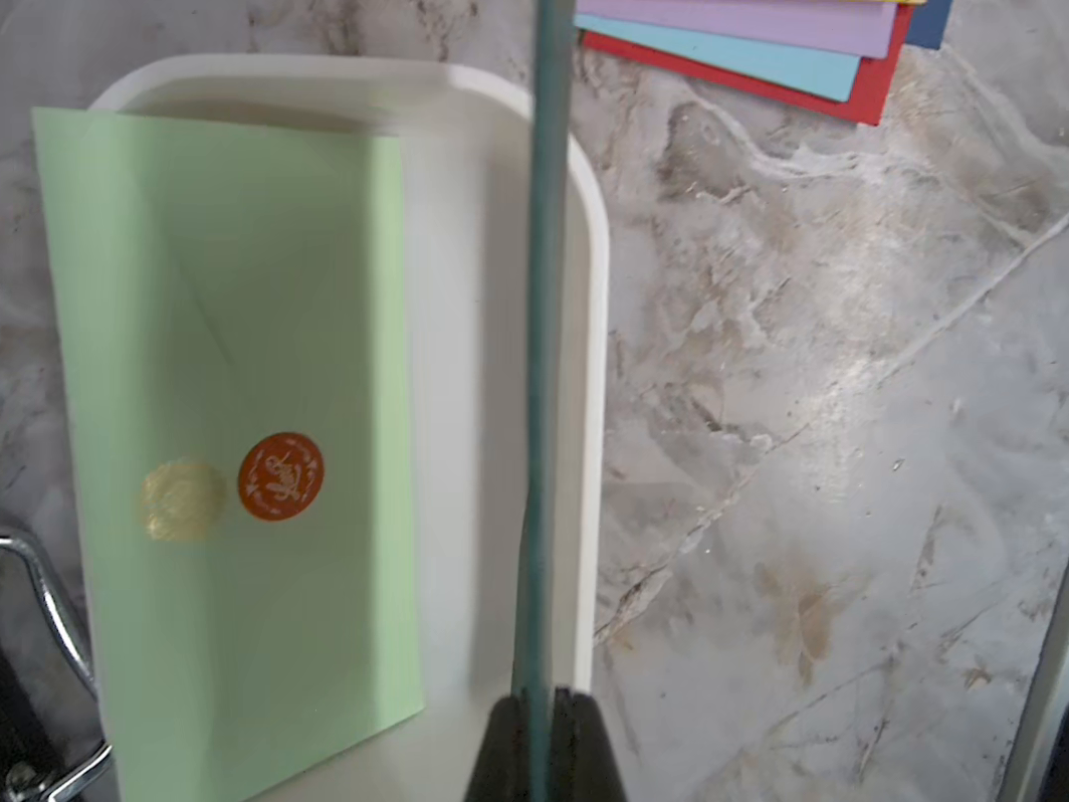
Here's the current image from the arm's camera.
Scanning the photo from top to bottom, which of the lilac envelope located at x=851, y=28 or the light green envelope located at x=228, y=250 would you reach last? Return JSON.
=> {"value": "the light green envelope"}
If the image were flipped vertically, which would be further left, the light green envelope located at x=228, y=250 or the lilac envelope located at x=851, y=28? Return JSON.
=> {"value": "the light green envelope"}
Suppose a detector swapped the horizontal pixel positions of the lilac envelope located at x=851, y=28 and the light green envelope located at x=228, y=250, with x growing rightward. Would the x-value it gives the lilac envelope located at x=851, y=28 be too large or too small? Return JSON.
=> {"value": "too small"}
